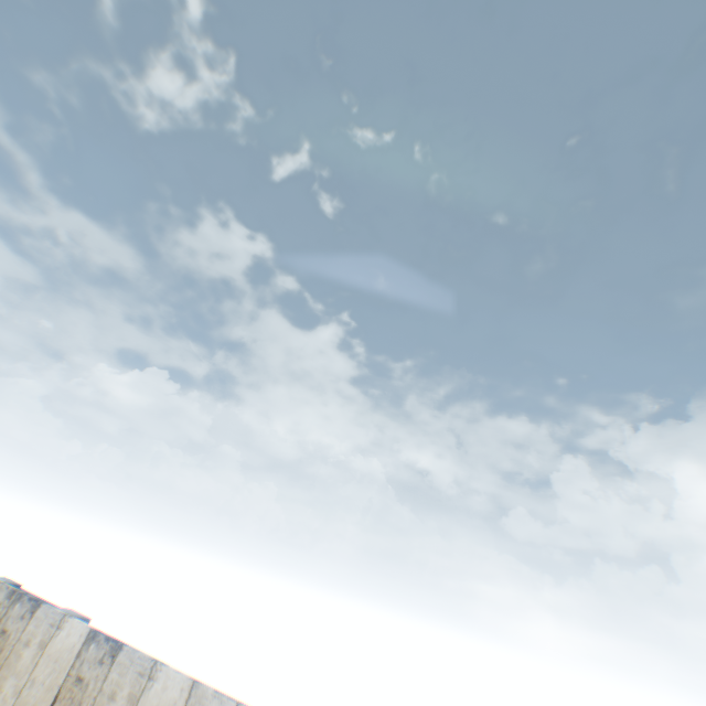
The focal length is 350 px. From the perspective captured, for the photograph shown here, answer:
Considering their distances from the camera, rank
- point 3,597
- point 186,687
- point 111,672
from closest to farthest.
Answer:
point 186,687
point 111,672
point 3,597

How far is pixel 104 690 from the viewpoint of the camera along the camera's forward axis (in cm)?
802

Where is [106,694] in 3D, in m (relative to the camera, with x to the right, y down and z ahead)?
(-5.55, 7.69, 7.95)

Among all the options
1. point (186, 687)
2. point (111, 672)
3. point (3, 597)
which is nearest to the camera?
point (186, 687)

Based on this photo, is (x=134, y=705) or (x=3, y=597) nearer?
(x=134, y=705)

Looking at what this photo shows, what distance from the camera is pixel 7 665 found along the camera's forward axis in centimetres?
927

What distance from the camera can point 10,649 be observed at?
953cm

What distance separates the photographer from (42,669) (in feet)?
29.1

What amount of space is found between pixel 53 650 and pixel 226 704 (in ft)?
18.4

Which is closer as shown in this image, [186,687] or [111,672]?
[186,687]

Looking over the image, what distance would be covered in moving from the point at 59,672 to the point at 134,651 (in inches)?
87.8

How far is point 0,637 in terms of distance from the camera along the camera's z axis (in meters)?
9.88

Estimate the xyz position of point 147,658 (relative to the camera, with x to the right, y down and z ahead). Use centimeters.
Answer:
(-473, 701, 812)

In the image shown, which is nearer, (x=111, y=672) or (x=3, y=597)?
(x=111, y=672)

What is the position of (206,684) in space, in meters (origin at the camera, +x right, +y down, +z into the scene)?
(-3.08, 6.99, 7.45)

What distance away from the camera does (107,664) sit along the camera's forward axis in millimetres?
8344

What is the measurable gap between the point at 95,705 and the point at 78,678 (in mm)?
909

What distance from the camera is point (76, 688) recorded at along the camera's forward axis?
27.1 feet

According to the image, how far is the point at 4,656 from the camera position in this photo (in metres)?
9.45

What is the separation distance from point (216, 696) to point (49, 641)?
5652 mm

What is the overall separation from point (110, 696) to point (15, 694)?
3.10 metres

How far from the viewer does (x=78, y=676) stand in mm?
8414

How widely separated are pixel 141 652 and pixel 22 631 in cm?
447
